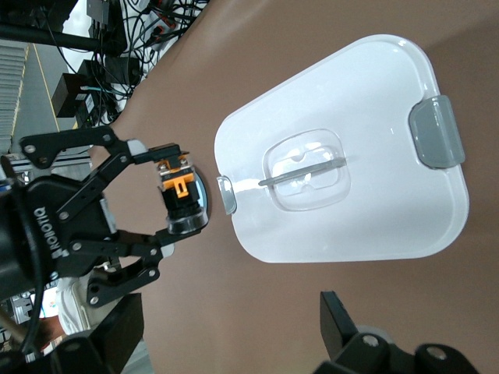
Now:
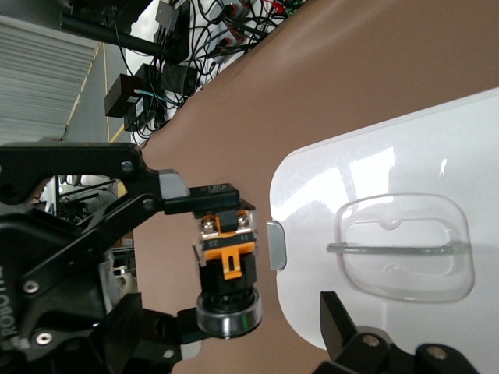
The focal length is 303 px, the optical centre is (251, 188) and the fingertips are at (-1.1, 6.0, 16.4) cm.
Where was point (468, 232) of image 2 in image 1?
[343, 150]
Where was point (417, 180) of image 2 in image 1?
[309, 121]
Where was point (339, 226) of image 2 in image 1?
[267, 167]
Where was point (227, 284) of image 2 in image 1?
[180, 201]
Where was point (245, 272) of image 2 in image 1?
[190, 192]
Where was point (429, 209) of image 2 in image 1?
[319, 140]
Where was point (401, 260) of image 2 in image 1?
[309, 181]
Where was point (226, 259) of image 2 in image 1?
[177, 185]
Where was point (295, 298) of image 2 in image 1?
[248, 231]
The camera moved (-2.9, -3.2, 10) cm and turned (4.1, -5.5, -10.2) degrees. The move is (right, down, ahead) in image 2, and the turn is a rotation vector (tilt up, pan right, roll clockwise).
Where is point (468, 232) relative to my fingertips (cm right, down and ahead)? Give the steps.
Match in image 1: (343, 150)
Lens distortion: small
Corrected for the turn = (343, 150) rotated by (-4.1, 5.5, 10.2) degrees = (379, 191)
Disparity in x = 379 - 468 = -89 px
Pixels from centre = 379 - 251 = 128 px
Depth = (focal length * move right - pixels from centre * move ahead) / disparity = (303 * (-2.9) - 128 * 10) / (-89) = (-878.7 - 1280) / (-89) = -2158.7 / (-89) = 24.3 cm
Right of the camera: about 17.6 cm
Down from the camera: about 3.6 cm
From the fingertips = (right, down, depth) - fingertips = (17.6, 3.6, 24.3) - (-1.1, 6.0, 16.4) = (18.7, -2.4, 7.9) cm
Between the fingers? no
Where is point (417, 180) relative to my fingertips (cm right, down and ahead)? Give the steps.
Match in image 1: (309, 121)
Lens distortion: small
Corrected for the turn = (309, 121) rotated by (-4.1, 5.5, 10.2) degrees = (348, 156)
Disparity in x = 348 - 417 = -69 px
Pixels from centre = 348 - 251 = 97 px
Depth = (focal length * move right - pixels from centre * move ahead) / disparity = (303 * (-2.9) - 97 * 10) / (-69) = (-878.7 - 970) / (-69) = -1848.7 / (-69) = 26.8 cm
Right of the camera: about 14.9 cm
Down from the camera: about -0.7 cm
From the fingertips = (right, down, depth) - fingertips = (14.9, -0.7, 26.8) - (-1.1, 6.0, 16.4) = (16.0, -6.7, 10.4) cm
Between the fingers? no
